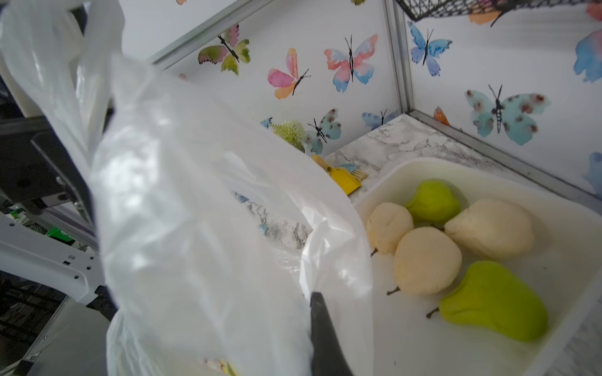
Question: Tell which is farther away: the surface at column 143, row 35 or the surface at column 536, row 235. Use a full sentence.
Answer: Comparing the surface at column 536, row 235 and the surface at column 143, row 35, the more distant object is the surface at column 143, row 35.

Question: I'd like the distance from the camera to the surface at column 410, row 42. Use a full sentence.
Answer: Looking through the camera, the surface at column 410, row 42 is about 52.5 cm away.

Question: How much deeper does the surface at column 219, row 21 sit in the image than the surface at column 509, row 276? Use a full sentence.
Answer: The camera's distance to the surface at column 219, row 21 is greater than its distance to the surface at column 509, row 276 by 23.0 cm.

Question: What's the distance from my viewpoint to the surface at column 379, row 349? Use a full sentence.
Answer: The range from the camera to the surface at column 379, row 349 is 27.0 cm.

